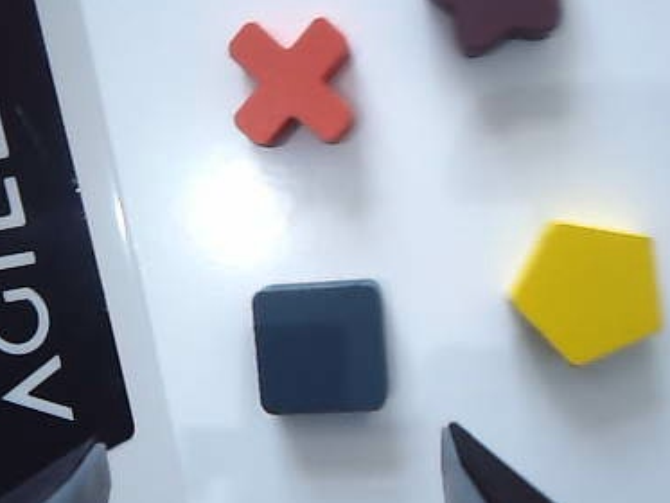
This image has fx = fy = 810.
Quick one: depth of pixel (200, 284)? Around 220 mm.
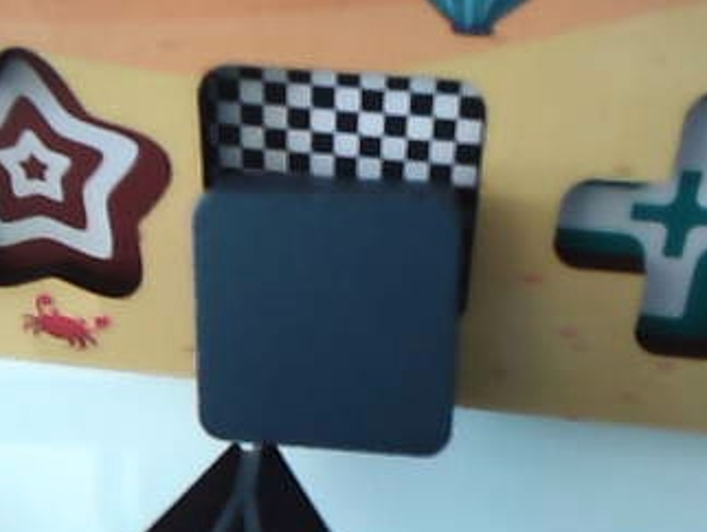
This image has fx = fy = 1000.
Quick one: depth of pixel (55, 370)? Around 154 mm.
